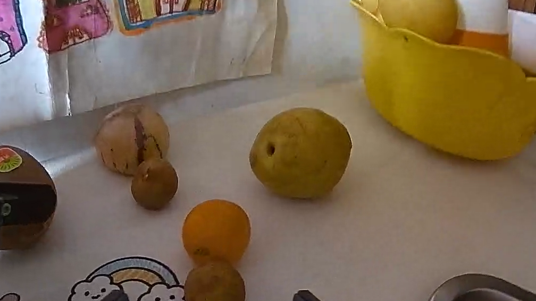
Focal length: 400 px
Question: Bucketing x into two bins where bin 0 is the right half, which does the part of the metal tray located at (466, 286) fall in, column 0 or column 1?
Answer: column 0

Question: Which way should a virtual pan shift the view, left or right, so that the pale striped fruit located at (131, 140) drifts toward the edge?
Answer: right

